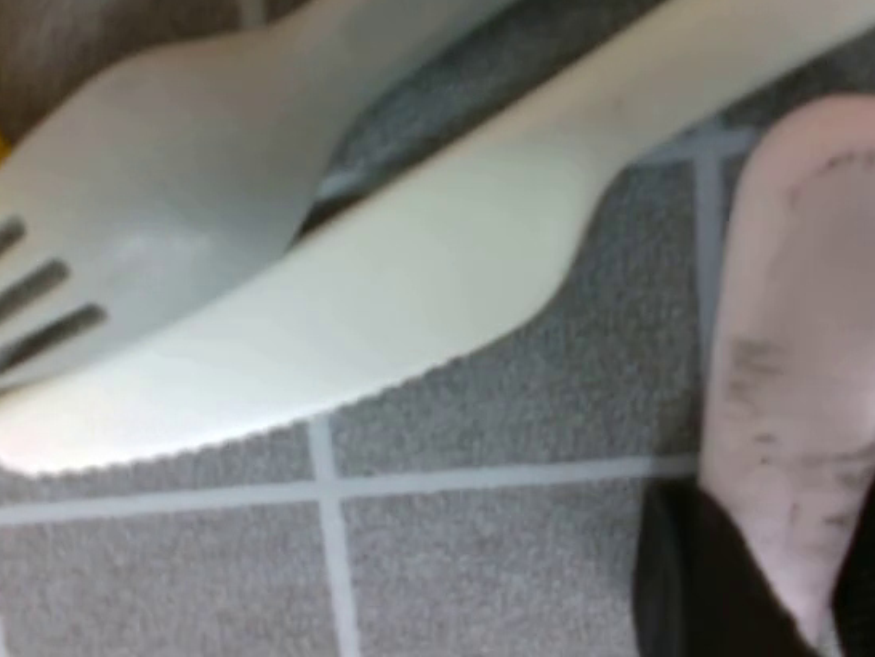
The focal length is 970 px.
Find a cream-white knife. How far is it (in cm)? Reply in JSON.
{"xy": [457, 252], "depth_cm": 10.4}
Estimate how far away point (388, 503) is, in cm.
12.3
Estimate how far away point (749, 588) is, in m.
0.090
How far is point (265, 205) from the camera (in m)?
0.101
